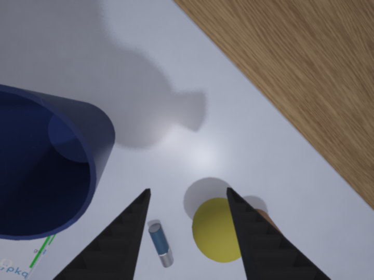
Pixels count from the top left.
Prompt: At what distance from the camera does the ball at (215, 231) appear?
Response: Approximately 15.3 cm.

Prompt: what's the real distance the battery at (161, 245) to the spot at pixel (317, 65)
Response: Approximately 107.5 cm.

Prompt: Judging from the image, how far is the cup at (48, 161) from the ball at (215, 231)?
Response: Approximately 15.4 cm.

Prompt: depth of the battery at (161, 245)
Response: Approximately 19.6 cm.

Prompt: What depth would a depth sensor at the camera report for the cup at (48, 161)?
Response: Approximately 15.7 cm.

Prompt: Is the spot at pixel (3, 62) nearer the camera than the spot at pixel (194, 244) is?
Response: Yep.

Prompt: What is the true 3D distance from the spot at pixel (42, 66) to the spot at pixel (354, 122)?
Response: Approximately 132.9 cm.

